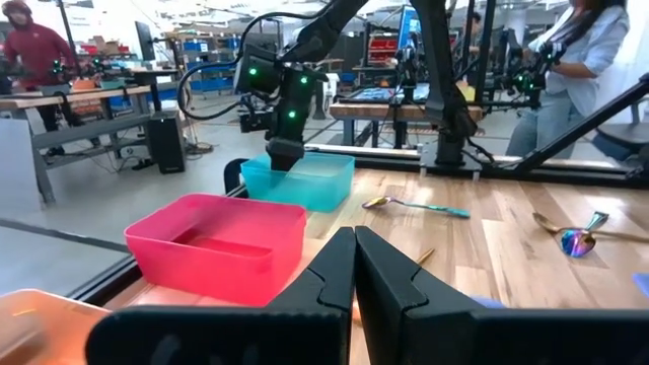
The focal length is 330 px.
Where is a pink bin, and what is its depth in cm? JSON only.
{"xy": [197, 257], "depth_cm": 35.1}
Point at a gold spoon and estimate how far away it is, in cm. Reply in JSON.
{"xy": [555, 229], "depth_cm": 47.9}
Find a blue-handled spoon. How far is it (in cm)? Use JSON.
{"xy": [377, 202], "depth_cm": 56.4}
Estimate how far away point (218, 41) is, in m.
4.557
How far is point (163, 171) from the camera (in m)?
3.433
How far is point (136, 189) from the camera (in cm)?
298.1
